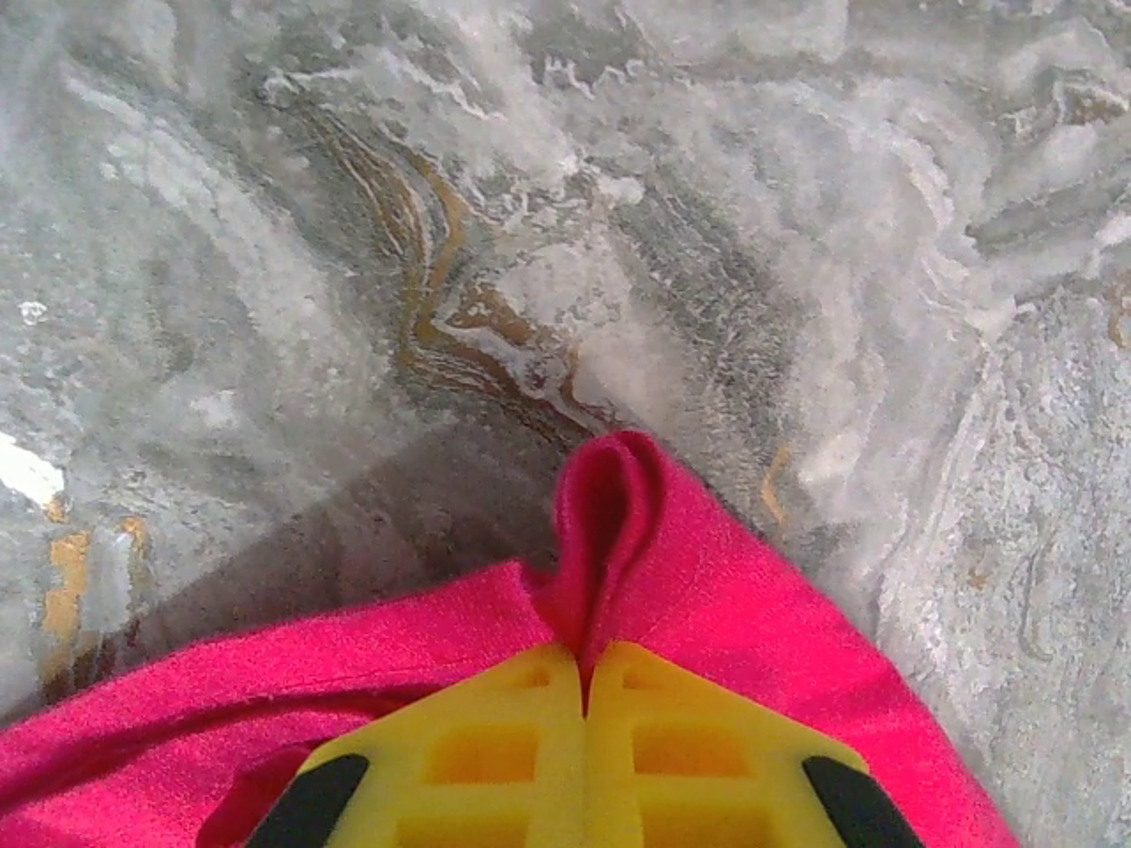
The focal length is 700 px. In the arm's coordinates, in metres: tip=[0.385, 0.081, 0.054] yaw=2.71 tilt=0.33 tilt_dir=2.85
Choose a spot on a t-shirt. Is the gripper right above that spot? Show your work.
T-shirt: at (610, 504)
Spot straight below the gripper: (521, 551)
Gap right in the image ~ 0.016 m
Gap up in the image ~ 0.008 m
Image right, in the arm's axes = (cos(yaw), sin(yaw)) = (cos(2.71), sin(2.71)) = (-0.908, 0.418)
Image up, in the arm's axes = (-sin(yaw), cos(yaw)) = (-0.418, -0.908)
Move = gap right * image right + gap up * image up = 0.016 * (-0.908, 0.418) + 0.008 * (-0.418, -0.908) = (-0.018, -0.001) m
Target = tip + move = (0.385, 0.081) + (-0.018, -0.001) = (0.367, 0.080) m
Length of the move = sqrt((-0.018)**2 + (-0.001)**2) = 0.018 m
Lined up (within 0.02 m)? 0.018 < 0.02, so yes
